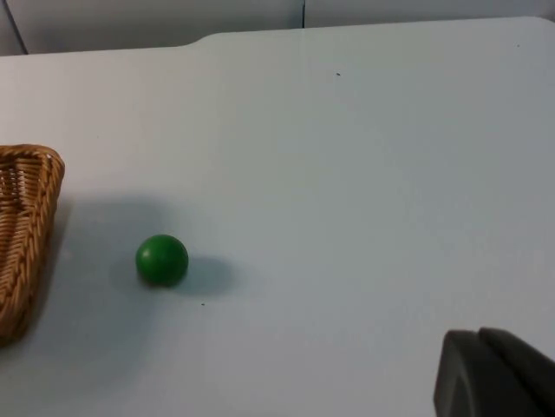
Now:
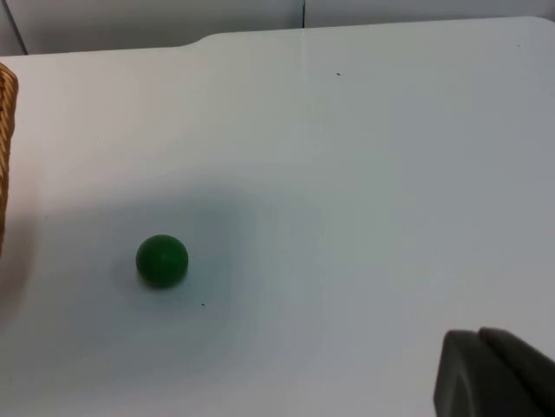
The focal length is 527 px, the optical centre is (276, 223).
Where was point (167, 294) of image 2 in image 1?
[167, 295]
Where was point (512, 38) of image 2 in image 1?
[512, 39]
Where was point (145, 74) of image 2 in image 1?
[145, 73]
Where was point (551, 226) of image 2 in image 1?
[551, 227]
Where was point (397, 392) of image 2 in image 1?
[396, 392]
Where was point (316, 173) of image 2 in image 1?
[315, 173]
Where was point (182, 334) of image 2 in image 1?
[181, 335]
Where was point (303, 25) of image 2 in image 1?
[303, 25]
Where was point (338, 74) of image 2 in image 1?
[338, 74]
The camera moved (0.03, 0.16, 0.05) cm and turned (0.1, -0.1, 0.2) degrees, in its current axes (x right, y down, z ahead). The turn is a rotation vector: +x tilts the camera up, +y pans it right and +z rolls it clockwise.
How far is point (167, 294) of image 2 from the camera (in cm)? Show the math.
Match in image 1: (167, 295)
Lens distortion: small
Without the rotation = (167, 295) rotated by (-0.1, 0.1, -0.2) degrees = (168, 296)
Parallax in y = 296 - 294 = 2 px, too small to triangulate
Estimated depth ~ 46.2 cm
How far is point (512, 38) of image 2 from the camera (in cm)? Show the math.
Match in image 1: (512, 39)
Lens distortion: small
Without the rotation = (512, 39) rotated by (-0.1, 0.1, -0.2) degrees = (512, 39)
Parallax in y = 39 - 38 = 1 px, too small to triangulate
Estimated depth ~ 72.8 cm
